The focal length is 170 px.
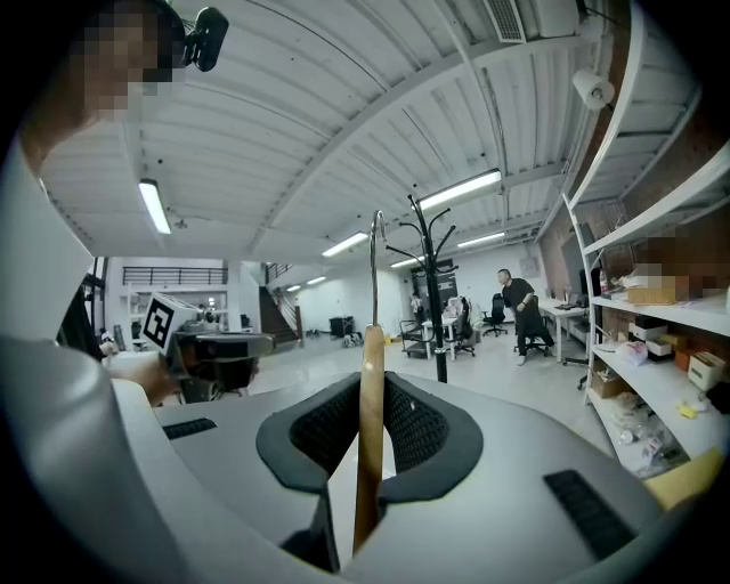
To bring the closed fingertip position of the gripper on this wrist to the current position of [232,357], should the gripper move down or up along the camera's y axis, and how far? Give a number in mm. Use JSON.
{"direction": "down", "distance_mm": 29}

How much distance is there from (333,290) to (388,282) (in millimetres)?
1974

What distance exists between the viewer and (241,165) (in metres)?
1.398

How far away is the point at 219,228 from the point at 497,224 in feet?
19.732

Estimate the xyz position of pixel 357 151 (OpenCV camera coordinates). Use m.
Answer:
(-0.160, -1.521, 1.569)

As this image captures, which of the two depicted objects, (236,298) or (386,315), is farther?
(386,315)

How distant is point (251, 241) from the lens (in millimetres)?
3272

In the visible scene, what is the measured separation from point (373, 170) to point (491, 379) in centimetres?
321.3

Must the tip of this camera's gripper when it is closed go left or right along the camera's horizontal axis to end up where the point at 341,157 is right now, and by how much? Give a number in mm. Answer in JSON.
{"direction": "left", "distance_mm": 338}

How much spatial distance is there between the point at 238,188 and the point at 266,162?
0.634 metres

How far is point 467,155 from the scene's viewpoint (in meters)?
1.626

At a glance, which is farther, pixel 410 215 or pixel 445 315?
pixel 445 315

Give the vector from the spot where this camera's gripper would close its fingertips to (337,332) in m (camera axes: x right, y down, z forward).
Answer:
(-1.198, 1.378, 5.621)

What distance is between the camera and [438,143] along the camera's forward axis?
58.24 inches

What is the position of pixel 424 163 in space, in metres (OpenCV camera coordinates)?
(0.656, -1.591, 1.818)

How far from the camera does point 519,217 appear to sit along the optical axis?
3.187m

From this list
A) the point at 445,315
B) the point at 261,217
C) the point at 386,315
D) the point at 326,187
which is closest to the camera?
the point at 326,187

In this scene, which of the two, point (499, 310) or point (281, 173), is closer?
point (281, 173)

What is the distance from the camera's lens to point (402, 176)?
6.734ft

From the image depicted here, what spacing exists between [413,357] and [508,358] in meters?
1.882

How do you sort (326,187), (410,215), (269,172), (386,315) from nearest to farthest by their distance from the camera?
(269,172) < (326,187) < (410,215) < (386,315)

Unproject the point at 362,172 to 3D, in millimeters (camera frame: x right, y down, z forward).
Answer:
(-129, -1493, 1926)

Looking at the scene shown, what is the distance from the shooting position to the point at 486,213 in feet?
10.373

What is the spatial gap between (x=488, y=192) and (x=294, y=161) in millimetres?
2693

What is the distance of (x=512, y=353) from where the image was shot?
102.83 inches

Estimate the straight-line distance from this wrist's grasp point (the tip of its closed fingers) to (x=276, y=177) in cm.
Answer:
248.6

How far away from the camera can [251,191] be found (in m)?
1.858
